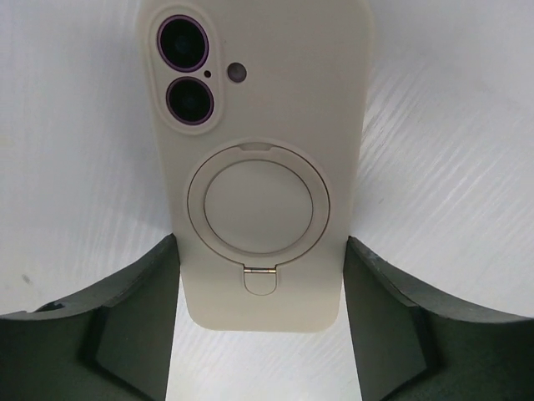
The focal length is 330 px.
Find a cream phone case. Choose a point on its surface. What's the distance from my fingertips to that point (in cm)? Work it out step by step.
Where the fingertips would meet: pixel (265, 243), depth: about 14.9 cm
Cream phone case: pixel (260, 175), depth: about 11.8 cm
Ahead = object depth - fingertip depth = 11.8 - 14.9 = -3.1 cm
Right of the fingertips: about -0.1 cm
Down from the fingertips: about -2.8 cm
Distance = sqrt(ahead^2 + right^2 + down^2) = sqrt((-3.1)^2 + (-0.1)^2 + (-2.8)^2) = 4.2 cm
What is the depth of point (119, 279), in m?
0.094
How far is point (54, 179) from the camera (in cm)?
13.8
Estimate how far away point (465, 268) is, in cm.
15.4
